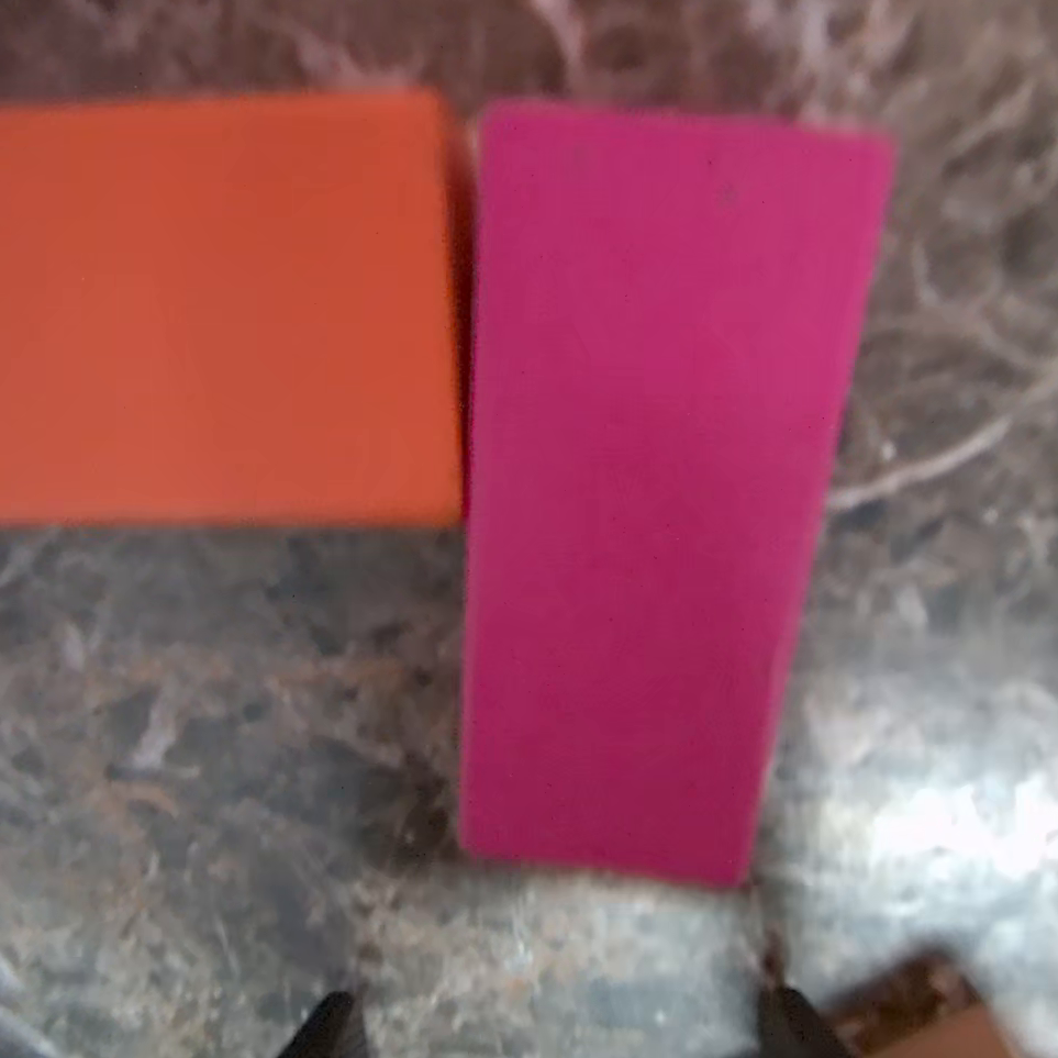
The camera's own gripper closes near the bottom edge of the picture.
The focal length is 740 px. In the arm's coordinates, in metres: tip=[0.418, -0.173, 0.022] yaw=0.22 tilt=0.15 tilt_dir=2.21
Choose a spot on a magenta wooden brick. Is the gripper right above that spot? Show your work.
Magenta wooden brick: pixel (679, 238)
Going straight down, the gripper lands at: (557, 1007)
Offset right in the image: about 0.010 m
Offset up in the image: about 0.086 m
Image right, in the arm's axes = (cos(yaw), sin(yaw)) = (cos(0.22), sin(0.22)) = (0.976, 0.218)
Image up, in the arm's axes = (-sin(yaw), cos(yaw)) = (-0.218, 0.976)
Move = offset right * image right + offset up * image up = 0.010 * (0.976, 0.218) + 0.086 * (-0.218, 0.976) = (-0.009, 0.086) m
Goal = tip + move = (0.418, -0.173) + (-0.009, 0.086) = (0.409, -0.087) m
Distance to move = sqrt((-0.009)^2 + 0.086^2) = 0.086 m
Lined up (within 0.02 m)? 0.086 >= 0.02, so no
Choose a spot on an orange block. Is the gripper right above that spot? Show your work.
Orange block: pixel (86, 312)
Going straight down, the gripper lands at: (557, 1007)
Offset right in the image: about -0.036 m
Offset up in the image: about 0.082 m
Image right, in the arm's axes = (cos(yaw), sin(yaw)) = (cos(0.22), sin(0.22)) = (0.976, 0.218)
Image up, in the arm's axes = (-sin(yaw), cos(yaw)) = (-0.218, 0.976)
Move = offset right * image right + offset up * image up = -0.036 * (0.976, 0.218) + 0.082 * (-0.218, 0.976) = (-0.053, 0.072) m
Goal = tip + move = (0.418, -0.173) + (-0.053, 0.072) = (0.365, -0.101) m
Distance to move = sqrt((-0.053)^2 + 0.072^2) = 0.089 m
Lined up (within 0.02 m)? 0.089 >= 0.02, so no
